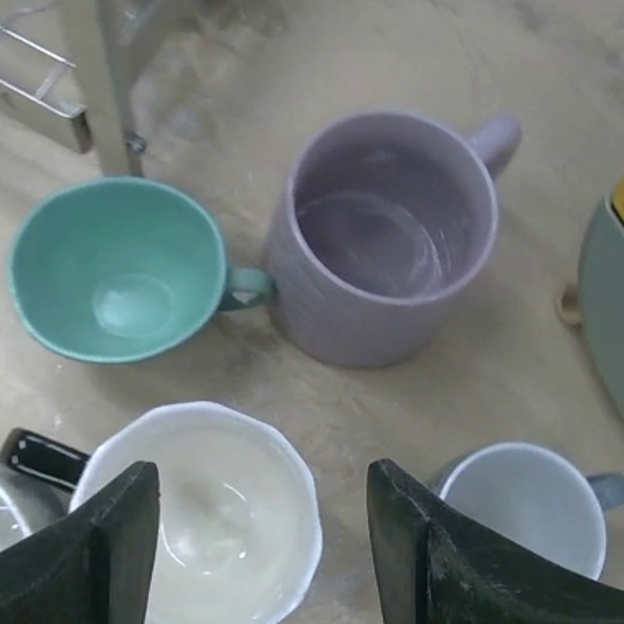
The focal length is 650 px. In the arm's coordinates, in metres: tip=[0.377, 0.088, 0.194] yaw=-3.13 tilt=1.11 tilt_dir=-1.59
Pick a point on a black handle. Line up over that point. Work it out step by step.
Black handle: pixel (30, 453)
Going straight down, the gripper lands at: (243, 511)
Gap right in the picture: about -0.077 m
Gap up in the picture: about 0.015 m
Picture right, in the arm's axes = (cos(yaw), sin(yaw)) = (cos(-3.13), sin(-3.13)) = (-1.000, -0.012)
Picture up, in the arm's axes = (-sin(yaw), cos(yaw)) = (0.012, -1.000)
Move = gap right * picture right + gap up * picture up = -0.077 * (-1.000, -0.012) + 0.015 * (0.012, -1.000) = (0.077, -0.014) m
Target = tip + move = (0.377, 0.088) + (0.077, -0.014) = (0.454, 0.074) m
Length of the move = sqrt(0.077^2 + (-0.014)^2) = 0.078 m
Lined up before moving (within 0.02 m)? 0.078 >= 0.02, so no
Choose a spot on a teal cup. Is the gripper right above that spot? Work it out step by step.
Teal cup: pixel (121, 271)
Going straight down, the gripper lands at: (243, 511)
Gap right in the picture: about -0.064 m
Gap up in the picture: about 0.122 m
Picture right, in the arm's axes = (cos(yaw), sin(yaw)) = (cos(-3.13), sin(-3.13)) = (-1.000, -0.012)
Picture up, in the arm's axes = (-sin(yaw), cos(yaw)) = (0.012, -1.000)
Move = gap right * picture right + gap up * picture up = -0.064 * (-1.000, -0.012) + 0.122 * (0.012, -1.000) = (0.065, -0.121) m
Target = tip + move = (0.377, 0.088) + (0.065, -0.121) = (0.442, -0.033) m
Length of the move = sqrt(0.065^2 + (-0.121)^2) = 0.137 m
Lined up (within 0.02 m)? 0.137 >= 0.02, so no
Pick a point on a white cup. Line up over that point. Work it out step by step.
White cup: pixel (514, 486)
Going straight down, the gripper lands at: (243, 511)
Gap right in the picture: about 0.114 m
Gap up in the picture: about 0.008 m
Picture right, in the arm's axes = (cos(yaw), sin(yaw)) = (cos(-3.13), sin(-3.13)) = (-1.000, -0.012)
Picture up, in the arm's axes = (-sin(yaw), cos(yaw)) = (0.012, -1.000)
Move = gap right * picture right + gap up * picture up = 0.114 * (-1.000, -0.012) + 0.008 * (0.012, -1.000) = (-0.114, -0.009) m
Target = tip + move = (0.377, 0.088) + (-0.114, -0.009) = (0.263, 0.079) m
Length of the move = sqrt((-0.114)^2 + (-0.009)^2) = 0.114 m
Lined up before moving (within 0.02 m)? 0.114 >= 0.02, so no
